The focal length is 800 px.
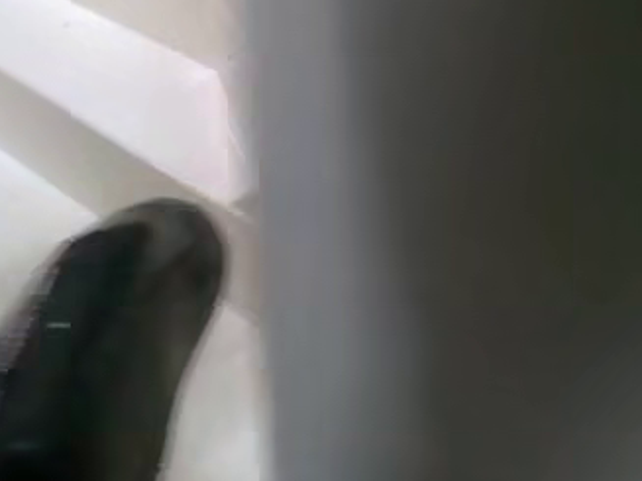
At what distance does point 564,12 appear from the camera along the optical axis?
0.073 metres

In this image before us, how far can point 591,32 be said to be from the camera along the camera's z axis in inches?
2.92

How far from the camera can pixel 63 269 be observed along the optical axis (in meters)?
0.079

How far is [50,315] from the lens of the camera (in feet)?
0.226
